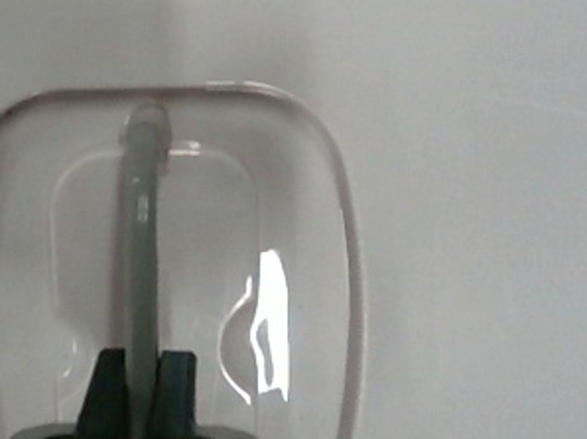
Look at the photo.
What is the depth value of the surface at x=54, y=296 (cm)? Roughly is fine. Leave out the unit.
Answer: 17
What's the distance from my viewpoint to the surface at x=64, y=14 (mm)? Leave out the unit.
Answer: 158
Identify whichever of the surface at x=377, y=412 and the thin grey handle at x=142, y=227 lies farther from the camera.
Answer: surface at x=377, y=412
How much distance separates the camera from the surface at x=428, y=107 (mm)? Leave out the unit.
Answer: 177
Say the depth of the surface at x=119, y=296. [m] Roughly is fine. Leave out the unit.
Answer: 0.18
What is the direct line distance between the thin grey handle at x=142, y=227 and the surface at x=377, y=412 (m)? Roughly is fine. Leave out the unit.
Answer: 0.07
